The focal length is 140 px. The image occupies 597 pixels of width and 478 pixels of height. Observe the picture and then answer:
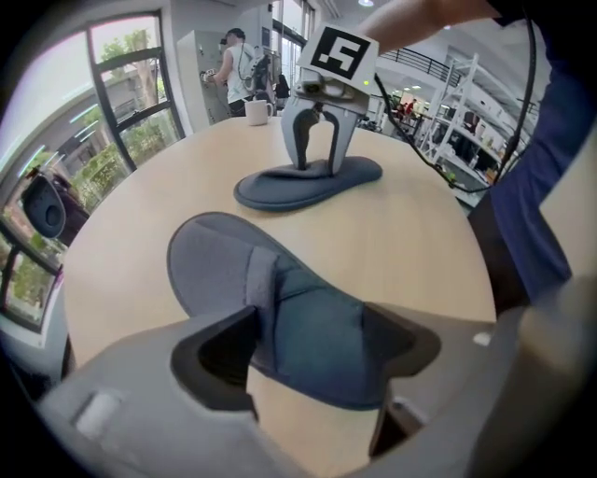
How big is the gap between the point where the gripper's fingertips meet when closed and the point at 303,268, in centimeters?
2.8

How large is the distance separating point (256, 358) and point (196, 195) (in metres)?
0.224

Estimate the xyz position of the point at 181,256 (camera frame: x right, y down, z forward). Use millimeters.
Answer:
(-118, 19, 109)

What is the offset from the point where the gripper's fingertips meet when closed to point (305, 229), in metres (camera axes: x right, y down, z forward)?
(-0.006, -0.061, 0.040)

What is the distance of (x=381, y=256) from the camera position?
132 millimetres

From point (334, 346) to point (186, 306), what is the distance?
11.7cm

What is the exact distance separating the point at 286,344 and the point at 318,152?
33.4cm

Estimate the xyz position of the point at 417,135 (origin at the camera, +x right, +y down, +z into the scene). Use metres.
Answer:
(2.252, -1.996, 1.954)

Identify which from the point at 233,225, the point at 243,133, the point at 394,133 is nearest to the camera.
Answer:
the point at 233,225

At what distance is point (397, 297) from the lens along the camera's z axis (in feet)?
0.350

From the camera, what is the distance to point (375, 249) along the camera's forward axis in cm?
13.6

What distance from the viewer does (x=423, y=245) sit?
0.142m

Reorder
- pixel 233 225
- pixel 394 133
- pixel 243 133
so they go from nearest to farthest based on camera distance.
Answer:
1. pixel 233 225
2. pixel 243 133
3. pixel 394 133

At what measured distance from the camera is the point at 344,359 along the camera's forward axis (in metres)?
0.067

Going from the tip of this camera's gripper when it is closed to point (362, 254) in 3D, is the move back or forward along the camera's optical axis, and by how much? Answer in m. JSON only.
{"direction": "forward", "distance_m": 0.023}

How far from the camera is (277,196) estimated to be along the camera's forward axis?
16.8 cm

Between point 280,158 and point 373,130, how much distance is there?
3.053 m

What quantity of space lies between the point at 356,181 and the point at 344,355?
217 mm

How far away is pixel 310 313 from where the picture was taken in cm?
8.2

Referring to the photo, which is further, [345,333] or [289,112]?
[289,112]

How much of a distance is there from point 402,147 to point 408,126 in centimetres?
357.8

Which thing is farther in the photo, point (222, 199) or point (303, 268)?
point (222, 199)

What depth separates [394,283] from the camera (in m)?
0.115

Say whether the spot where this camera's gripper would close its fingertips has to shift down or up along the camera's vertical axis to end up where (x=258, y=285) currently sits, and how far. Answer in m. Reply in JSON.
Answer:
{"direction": "up", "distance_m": 0.022}

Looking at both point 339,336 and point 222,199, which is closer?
point 339,336

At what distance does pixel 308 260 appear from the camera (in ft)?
0.418

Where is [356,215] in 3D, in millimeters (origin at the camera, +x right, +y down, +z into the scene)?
(66, -26, 166)
